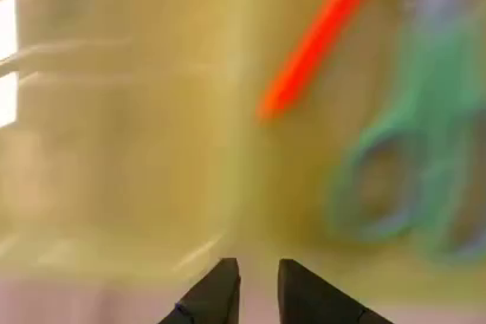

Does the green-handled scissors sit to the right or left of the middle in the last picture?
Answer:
right
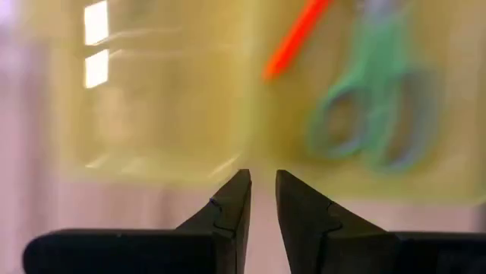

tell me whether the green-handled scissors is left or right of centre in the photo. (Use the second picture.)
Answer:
right
